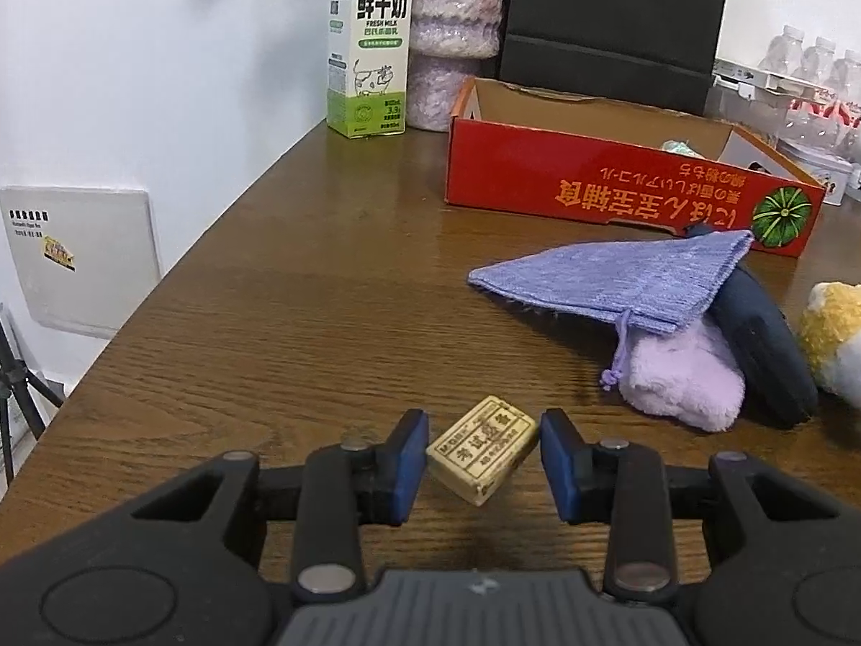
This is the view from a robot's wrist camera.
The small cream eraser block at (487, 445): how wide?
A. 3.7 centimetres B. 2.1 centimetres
B
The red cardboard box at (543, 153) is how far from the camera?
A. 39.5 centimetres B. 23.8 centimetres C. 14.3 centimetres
A
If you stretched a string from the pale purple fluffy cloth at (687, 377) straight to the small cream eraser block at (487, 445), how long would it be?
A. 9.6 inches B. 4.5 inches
B
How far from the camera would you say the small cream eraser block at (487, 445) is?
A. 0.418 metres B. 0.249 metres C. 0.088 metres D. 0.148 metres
D
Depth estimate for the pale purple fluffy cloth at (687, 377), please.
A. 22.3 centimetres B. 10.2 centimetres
A
